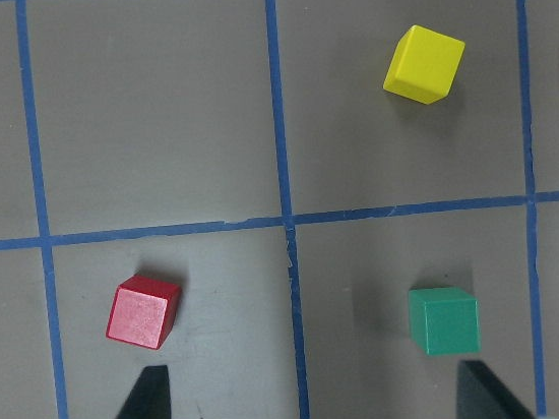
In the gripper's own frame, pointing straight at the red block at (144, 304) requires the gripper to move down.
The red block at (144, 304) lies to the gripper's left.
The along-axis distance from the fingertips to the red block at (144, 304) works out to 9.5 inches.
